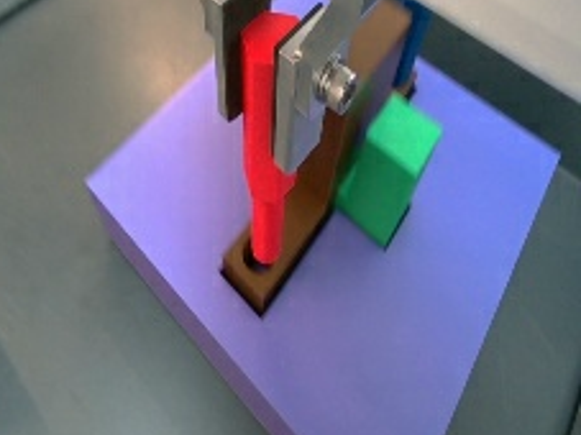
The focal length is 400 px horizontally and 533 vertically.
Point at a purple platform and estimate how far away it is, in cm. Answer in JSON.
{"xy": [362, 367], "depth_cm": 21.2}
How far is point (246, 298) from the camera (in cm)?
23.1
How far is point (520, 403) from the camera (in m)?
0.256
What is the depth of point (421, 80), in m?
0.301
